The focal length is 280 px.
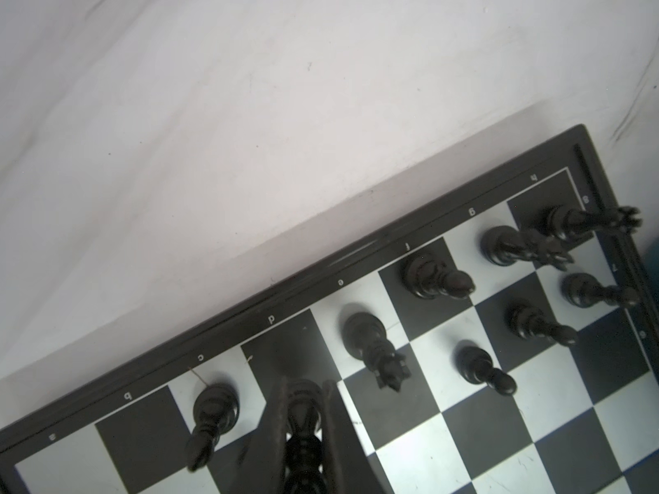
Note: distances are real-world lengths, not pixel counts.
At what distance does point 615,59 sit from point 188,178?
0.251 m

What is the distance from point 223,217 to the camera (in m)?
0.141

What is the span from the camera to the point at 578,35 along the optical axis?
0.170m

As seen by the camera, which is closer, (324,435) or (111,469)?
(324,435)

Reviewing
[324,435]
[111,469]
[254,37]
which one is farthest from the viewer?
[254,37]

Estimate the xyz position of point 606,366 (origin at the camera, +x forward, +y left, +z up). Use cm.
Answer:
(15.4, -13.8, -5.6)

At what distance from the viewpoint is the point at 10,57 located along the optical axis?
0.404ft

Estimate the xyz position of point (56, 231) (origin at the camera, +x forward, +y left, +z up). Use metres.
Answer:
(0.129, 0.139, 0.008)

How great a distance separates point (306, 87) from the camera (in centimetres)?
14.7

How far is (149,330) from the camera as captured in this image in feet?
0.449

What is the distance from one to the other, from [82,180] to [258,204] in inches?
3.54

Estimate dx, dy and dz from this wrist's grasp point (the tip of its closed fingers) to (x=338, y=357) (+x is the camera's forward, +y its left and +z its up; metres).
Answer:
(0.036, -0.013, 0.001)

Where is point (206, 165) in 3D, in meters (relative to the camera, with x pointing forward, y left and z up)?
(0.140, 0.065, 0.040)

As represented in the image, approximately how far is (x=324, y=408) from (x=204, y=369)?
7.0 centimetres

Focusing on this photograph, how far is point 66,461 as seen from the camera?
0.375 feet

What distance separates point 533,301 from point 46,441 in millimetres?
232

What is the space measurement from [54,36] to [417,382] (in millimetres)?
242

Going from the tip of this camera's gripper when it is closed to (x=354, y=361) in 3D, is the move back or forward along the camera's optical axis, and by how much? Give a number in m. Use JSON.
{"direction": "forward", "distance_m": 0.038}

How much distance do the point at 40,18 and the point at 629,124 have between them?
1.073ft

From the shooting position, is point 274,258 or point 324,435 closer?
point 324,435

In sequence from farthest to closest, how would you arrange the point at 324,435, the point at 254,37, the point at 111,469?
the point at 254,37 → the point at 111,469 → the point at 324,435

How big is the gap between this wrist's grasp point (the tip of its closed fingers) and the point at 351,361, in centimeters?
4.2

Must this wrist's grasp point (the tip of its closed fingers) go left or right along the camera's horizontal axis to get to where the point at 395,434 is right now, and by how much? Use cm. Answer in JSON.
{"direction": "right", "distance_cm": 4.0}

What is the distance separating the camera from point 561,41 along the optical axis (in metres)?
0.169

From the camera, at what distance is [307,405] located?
9.1cm

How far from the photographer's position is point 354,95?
0.151 m

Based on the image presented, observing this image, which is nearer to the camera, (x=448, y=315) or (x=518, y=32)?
(x=448, y=315)
